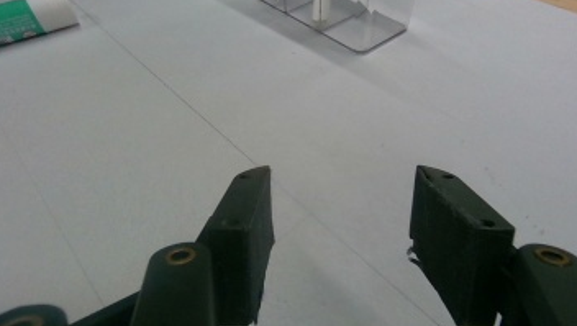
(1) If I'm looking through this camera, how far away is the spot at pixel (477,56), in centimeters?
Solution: 25 cm
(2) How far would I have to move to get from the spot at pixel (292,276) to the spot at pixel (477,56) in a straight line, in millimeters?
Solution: 211 mm
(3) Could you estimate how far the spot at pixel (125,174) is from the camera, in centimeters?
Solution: 20 cm
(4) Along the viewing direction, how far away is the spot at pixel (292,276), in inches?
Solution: 6 in
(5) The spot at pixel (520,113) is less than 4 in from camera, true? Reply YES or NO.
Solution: NO
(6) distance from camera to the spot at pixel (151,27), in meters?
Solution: 0.30 m
